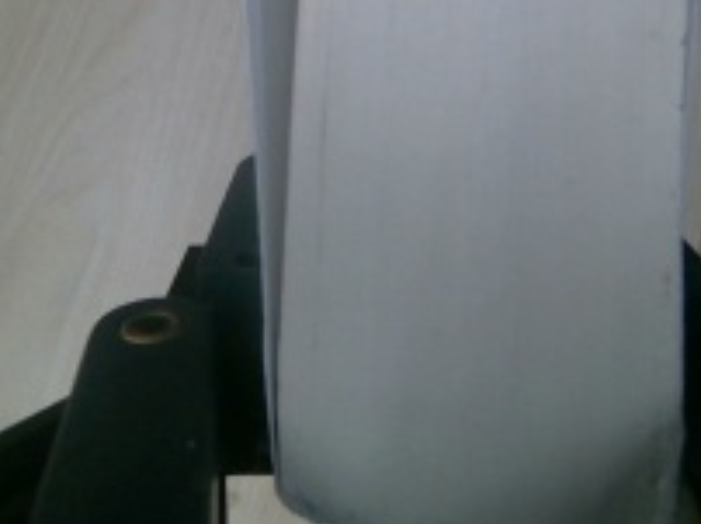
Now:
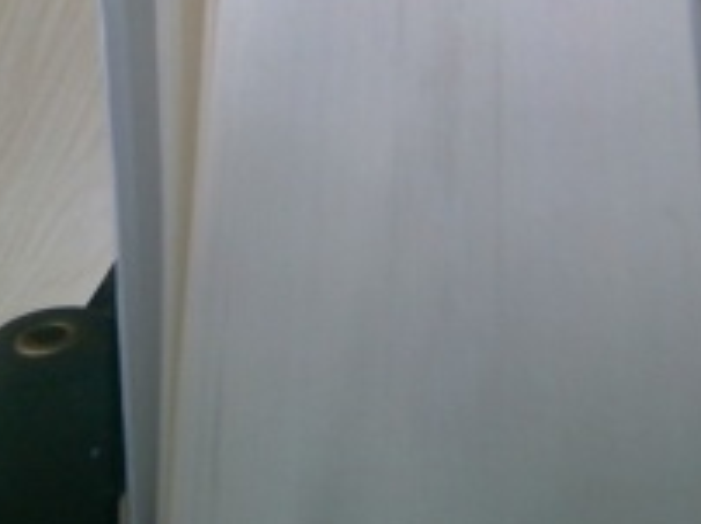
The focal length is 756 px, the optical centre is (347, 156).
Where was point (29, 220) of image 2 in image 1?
[33, 138]
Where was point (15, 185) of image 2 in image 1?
[18, 106]
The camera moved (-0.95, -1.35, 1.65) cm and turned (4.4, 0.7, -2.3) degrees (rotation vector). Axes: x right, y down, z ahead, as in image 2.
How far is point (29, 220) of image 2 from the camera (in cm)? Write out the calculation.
In image 1: (33, 138)
Lens distortion: small
Without the rotation = (33, 138) rotated by (-4.4, -0.7, 2.3) degrees = (22, 183)
Parallax in y = 183 − 220 = -37 px
Pixels from centre = 183 − 156 = 27 px
Depth = (focal length × move down − pixels from centre × move ahead) / parallax = (756 × (-1.35) − 27 × 1.65) / (-37) = (-1020.6 − 44.55) / (-37) = -1065.15 / (-37) = 28.8 cm
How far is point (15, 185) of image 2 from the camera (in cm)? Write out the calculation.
In image 1: (18, 106)
Lens distortion: small
Without the rotation = (18, 106) rotated by (-4.4, -0.7, 2.3) degrees = (9, 151)
Parallax in y = 151 − 185 = -34 px
Pixels from centre = 151 − 156 = -5 px
Depth = (focal length × move down − pixels from centre × move ahead) / parallax = (756 × (-1.35) − (-5) × 1.65) / (-34) = (-1020.6 − (-8.25)) / (-34) = -1012.35 / (-34) = 29.8 cm
